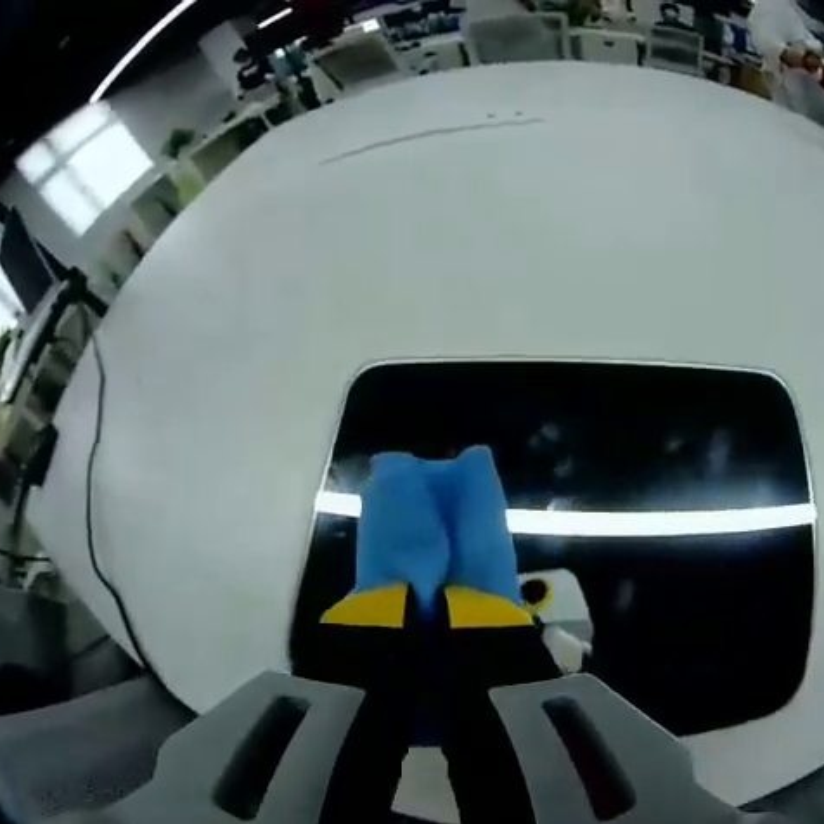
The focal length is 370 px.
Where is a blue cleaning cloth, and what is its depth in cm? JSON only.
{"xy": [431, 528], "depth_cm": 10.9}
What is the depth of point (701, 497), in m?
0.107
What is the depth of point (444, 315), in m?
0.194
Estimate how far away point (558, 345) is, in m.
0.163
